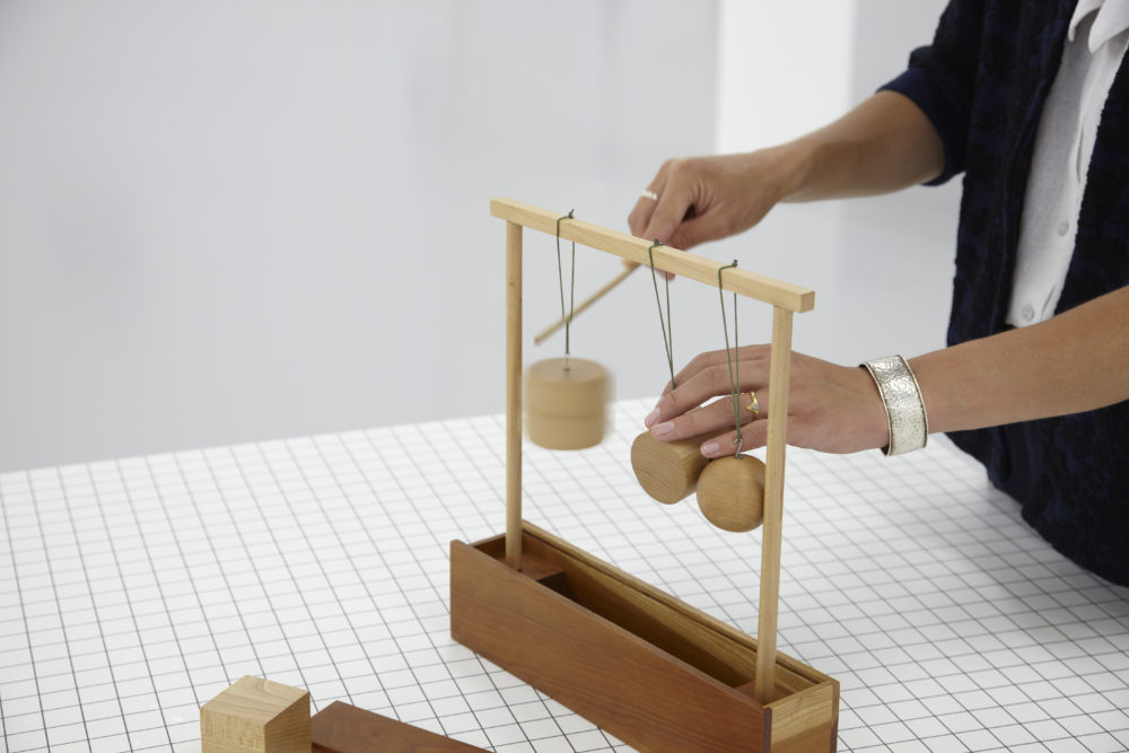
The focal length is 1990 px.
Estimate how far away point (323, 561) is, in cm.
159.6
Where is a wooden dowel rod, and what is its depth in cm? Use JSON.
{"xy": [772, 502], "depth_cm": 126.7}
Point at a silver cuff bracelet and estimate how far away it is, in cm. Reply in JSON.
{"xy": [900, 403], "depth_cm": 133.4}
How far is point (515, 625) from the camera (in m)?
1.434
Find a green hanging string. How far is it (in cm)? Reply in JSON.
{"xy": [731, 360], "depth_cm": 131.7}
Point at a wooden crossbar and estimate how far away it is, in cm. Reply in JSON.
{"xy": [662, 255], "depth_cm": 128.9}
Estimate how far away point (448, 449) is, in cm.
182.4
